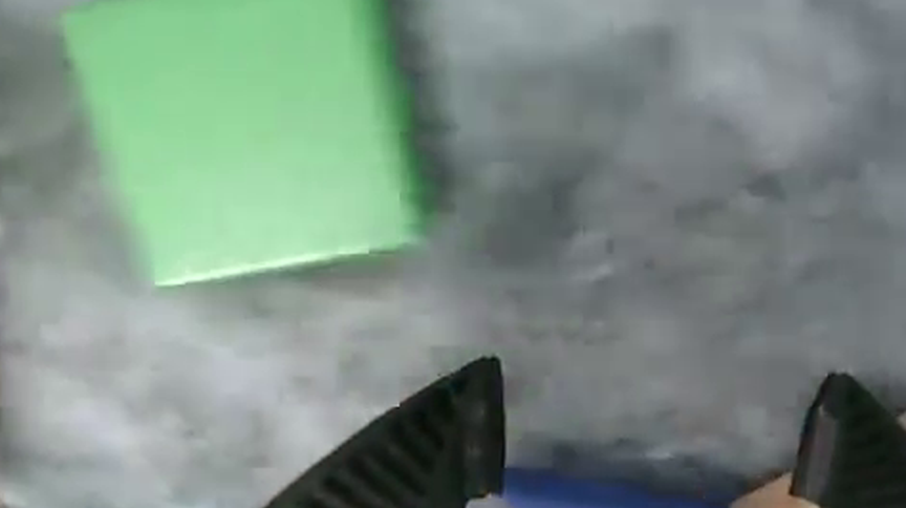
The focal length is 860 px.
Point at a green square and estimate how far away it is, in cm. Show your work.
Location: (249, 100)
Edge pixels: (102, 152), (404, 89)
Size in pixels = √((404 − 102)² + (152 − 89)²) = 309 px
Actual size ≈ 3.7 cm
Depth = focal length × actual size / size in pixels = 860 × 3.7 / 309 = 10.3 cm
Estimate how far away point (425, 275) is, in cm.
11.9
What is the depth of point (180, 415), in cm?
12.7
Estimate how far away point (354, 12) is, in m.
0.101
